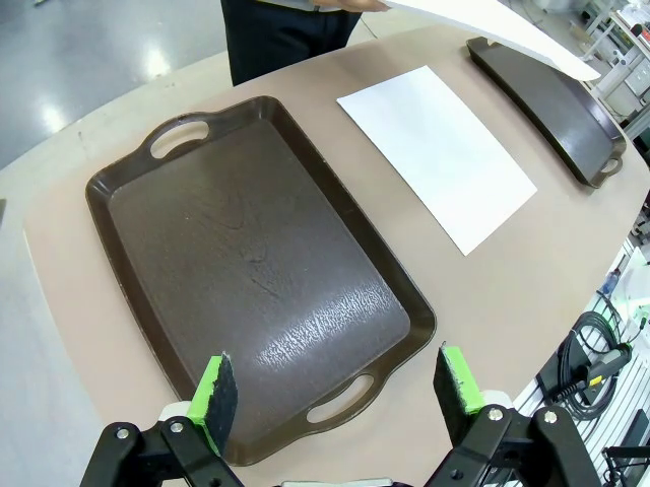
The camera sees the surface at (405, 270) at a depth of 0.418 m.
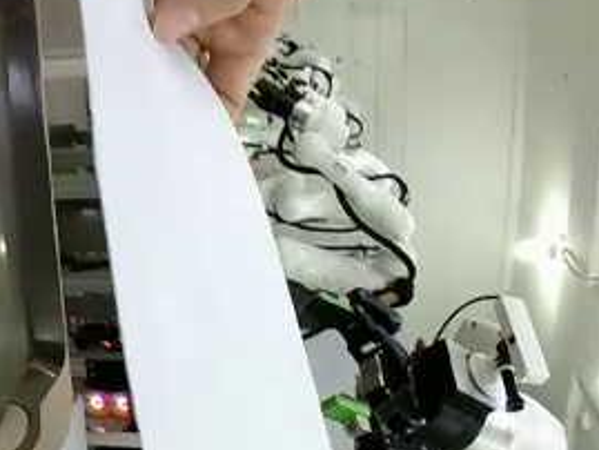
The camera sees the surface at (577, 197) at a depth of 4.077 m.
